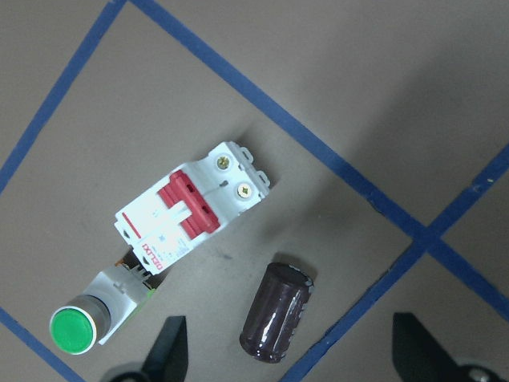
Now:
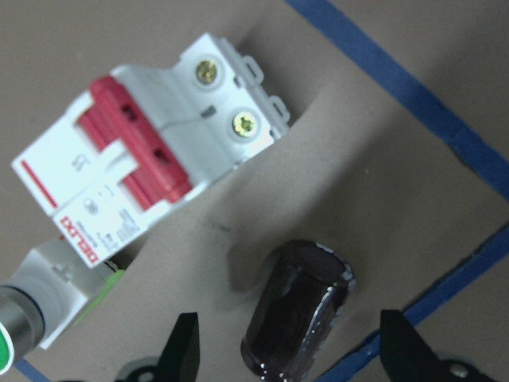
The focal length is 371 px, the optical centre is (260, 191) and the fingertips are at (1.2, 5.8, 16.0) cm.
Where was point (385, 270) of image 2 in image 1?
[334, 282]
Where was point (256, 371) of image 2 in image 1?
[252, 351]
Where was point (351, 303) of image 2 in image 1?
[313, 306]
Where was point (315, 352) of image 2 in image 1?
[290, 336]
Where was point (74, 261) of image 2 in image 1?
[127, 280]
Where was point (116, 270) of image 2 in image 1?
[151, 288]
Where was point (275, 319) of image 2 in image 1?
[264, 313]
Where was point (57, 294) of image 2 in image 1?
[116, 302]
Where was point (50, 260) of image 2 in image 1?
[112, 279]
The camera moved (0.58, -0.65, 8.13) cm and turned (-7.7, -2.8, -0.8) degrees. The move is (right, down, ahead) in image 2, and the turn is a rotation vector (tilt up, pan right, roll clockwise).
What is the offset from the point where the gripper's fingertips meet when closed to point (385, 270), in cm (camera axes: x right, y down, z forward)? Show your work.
Same point in image 1: (334, 282)
Lens distortion: small
Without the rotation = (334, 282) rotated by (7.7, 2.8, 0.8) degrees = (350, 232)
Shift in y = 232 - 270 = -38 px
Pixels from centre = 232 - 191 = 41 px
Depth = (focal length · move down - pixels from centre · move ahead) / shift = (371 · (-0.65) - 41 · 8.13) / (-38) = (-241.15 - 333.33) / (-38) = -574.48 / (-38) = 15.1 cm
Right of the camera = (x - centre x) · depth / focal length = (385 - 260) · 15.1 / 371 = 5.1 cm
Down from the camera = (y - centre y) · depth / focal length = (270 - 191) · 15.1 / 371 = 3.2 cm
From the fingertips = (right, down, depth) - fingertips = (5.1, 3.2, 15.1) - (1.2, 5.8, 16.0) = (3.9, -2.6, -0.9) cm
Would closing now pinch that exact spot? no
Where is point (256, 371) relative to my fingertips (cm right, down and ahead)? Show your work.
Same point in image 1: (252, 351)
Lens distortion: small
Without the rotation = (252, 351) rotated by (7.7, 2.8, 0.8) degrees = (268, 295)
Shift in y = 295 - 371 = -76 px
Pixels from centre = 295 - 191 = 104 px
Depth = (focal length · move down - pixels from centre · move ahead) / shift = (371 · (-0.65) - 104 · 8.13) / (-76) = (-241.15 - 845.52) / (-76) = -1086.67 / (-76) = 14.3 cm
Right of the camera = (x - centre x) · depth / focal length = (256 - 260) · 14.3 / 371 = -0.2 cm
Down from the camera = (y - centre y) · depth / focal length = (371 - 191) · 14.3 / 371 = 6.9 cm
From the fingertips = (right, down, depth) - fingertips = (-0.2, 6.9, 14.3) - (1.2, 5.8, 16.0) = (-1.4, 1.1, -1.7) cm
Would closing now pinch that exact spot? yes
